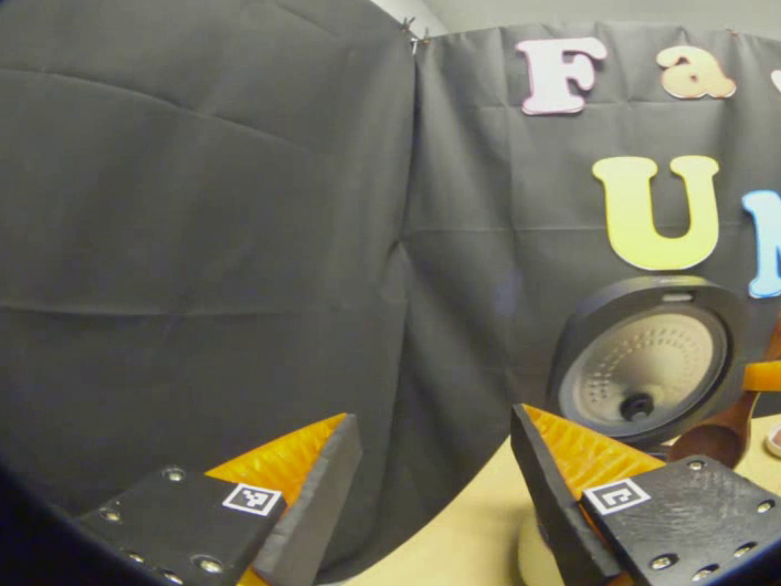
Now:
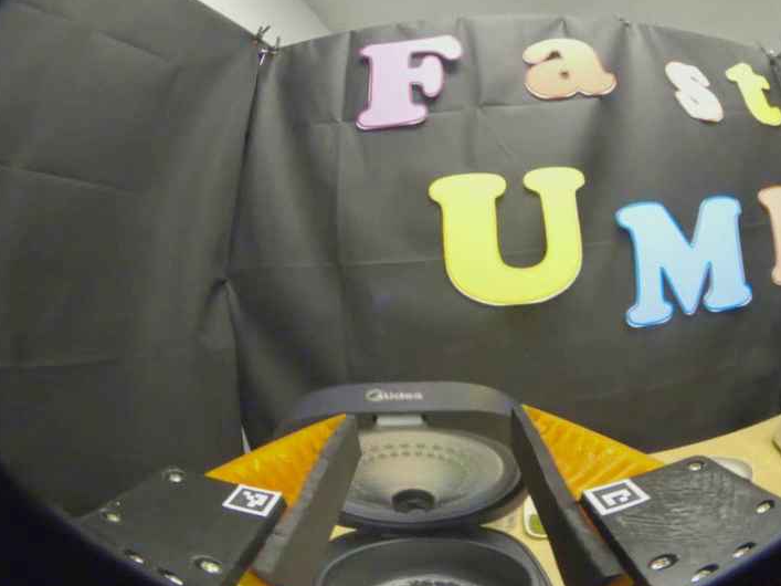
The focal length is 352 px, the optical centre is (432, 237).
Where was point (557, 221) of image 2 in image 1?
[698, 201]
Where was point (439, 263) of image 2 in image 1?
[602, 231]
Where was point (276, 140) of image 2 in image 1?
[446, 120]
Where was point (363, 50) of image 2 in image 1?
[518, 45]
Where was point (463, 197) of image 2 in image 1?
[622, 176]
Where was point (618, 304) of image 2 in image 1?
[742, 276]
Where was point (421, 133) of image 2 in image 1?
[579, 120]
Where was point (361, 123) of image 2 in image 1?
[527, 108]
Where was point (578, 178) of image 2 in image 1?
[714, 166]
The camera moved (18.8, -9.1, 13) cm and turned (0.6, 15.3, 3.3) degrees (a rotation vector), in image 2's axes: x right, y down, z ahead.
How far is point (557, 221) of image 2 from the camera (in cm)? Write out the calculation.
In image 1: (698, 201)
Lens distortion: too large to triangulate
Depth by eye ≈ 74.2 cm
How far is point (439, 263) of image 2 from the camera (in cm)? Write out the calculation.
In image 1: (602, 231)
Lens distortion: too large to triangulate
Depth by eye ≈ 78.3 cm
